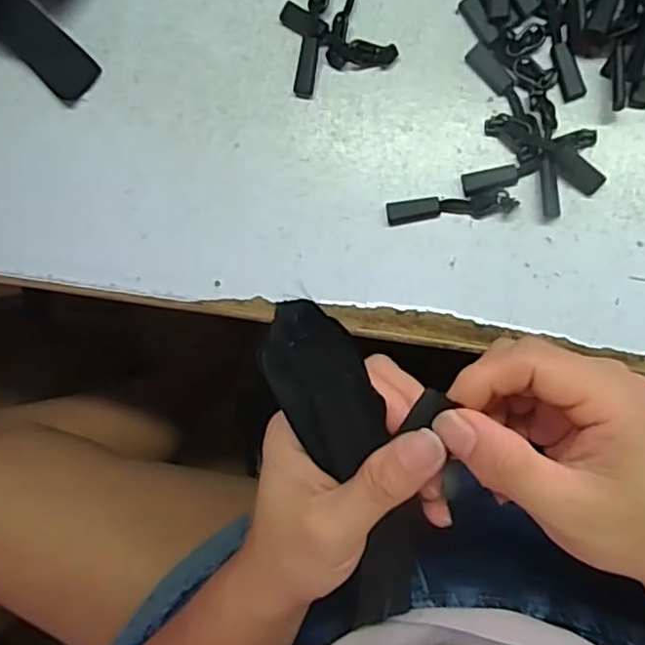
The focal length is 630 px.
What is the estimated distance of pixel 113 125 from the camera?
0.316 meters

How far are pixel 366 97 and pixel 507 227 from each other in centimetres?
8.8

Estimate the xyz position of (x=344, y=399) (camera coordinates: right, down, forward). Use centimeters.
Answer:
(0.8, 2.8, 22.4)

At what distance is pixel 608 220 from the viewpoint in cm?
26.6

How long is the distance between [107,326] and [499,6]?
56.5 cm

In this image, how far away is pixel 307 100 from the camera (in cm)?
29.6

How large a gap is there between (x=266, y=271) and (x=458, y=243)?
0.089m

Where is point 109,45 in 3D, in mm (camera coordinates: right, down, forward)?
(-103, -135, 319)

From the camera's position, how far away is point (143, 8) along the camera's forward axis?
0.317 metres

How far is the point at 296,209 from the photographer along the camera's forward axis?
0.970 feet

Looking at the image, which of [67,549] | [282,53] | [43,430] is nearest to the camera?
[282,53]

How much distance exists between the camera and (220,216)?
0.998ft

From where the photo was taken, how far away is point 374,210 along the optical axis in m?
0.287

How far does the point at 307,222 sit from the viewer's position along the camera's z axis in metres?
0.294

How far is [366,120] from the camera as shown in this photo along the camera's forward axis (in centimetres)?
29.0

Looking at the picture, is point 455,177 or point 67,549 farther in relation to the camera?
point 67,549

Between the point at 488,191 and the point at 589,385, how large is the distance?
0.106m

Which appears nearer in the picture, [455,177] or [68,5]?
[455,177]

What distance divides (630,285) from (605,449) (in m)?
0.090

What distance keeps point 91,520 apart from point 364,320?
276mm

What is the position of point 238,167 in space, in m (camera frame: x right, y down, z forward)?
(-0.039, -0.073, 0.302)

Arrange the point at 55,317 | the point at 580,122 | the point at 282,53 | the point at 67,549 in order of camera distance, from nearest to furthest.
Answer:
the point at 580,122 → the point at 282,53 → the point at 67,549 → the point at 55,317

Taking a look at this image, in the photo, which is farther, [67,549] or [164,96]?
[67,549]
